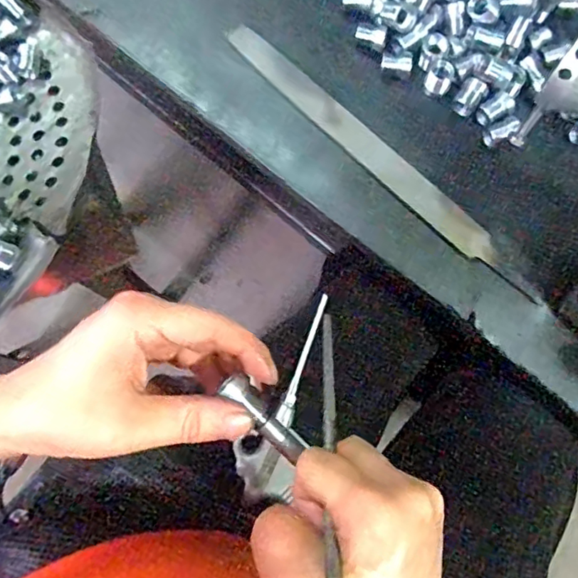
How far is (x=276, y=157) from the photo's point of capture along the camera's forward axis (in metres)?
0.41

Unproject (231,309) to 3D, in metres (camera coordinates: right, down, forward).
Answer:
(-0.101, 0.035, 0.993)

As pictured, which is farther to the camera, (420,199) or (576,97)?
(420,199)

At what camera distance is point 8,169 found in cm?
46.5

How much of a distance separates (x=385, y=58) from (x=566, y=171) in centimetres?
15.9

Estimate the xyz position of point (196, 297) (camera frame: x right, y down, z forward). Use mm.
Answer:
(-164, 13, 994)

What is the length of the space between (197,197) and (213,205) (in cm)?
3.1

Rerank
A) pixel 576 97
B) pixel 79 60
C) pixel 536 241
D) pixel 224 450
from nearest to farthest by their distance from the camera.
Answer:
pixel 576 97 < pixel 536 241 < pixel 224 450 < pixel 79 60

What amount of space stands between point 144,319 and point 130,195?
752mm

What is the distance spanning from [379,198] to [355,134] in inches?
2.02

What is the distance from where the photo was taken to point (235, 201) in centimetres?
98.4

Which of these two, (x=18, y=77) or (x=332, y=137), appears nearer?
(x=332, y=137)

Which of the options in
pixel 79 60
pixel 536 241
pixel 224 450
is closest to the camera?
pixel 536 241

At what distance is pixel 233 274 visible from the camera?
1003 mm

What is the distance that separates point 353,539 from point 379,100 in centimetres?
31.0

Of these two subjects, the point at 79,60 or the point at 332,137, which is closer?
the point at 332,137

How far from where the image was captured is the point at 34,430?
0.24m

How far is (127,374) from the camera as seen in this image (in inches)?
9.71

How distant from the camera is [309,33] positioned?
16.44 inches

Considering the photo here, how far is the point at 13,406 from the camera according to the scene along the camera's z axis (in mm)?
253

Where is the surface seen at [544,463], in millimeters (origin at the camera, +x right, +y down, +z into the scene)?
(190, 129, 407)

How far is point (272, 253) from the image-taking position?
0.99 m

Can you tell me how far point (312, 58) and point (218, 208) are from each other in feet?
1.93
